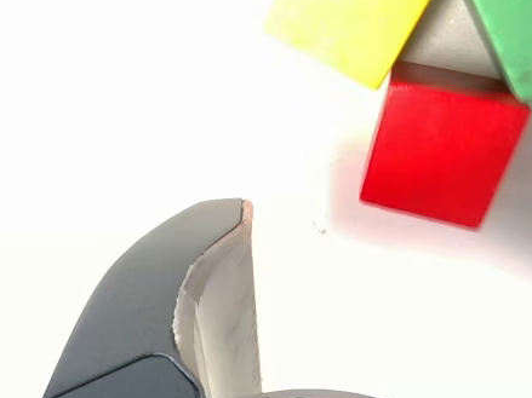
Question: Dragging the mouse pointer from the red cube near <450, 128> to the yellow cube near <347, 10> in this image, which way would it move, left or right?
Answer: Left

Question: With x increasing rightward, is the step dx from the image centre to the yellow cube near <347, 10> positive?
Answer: Yes

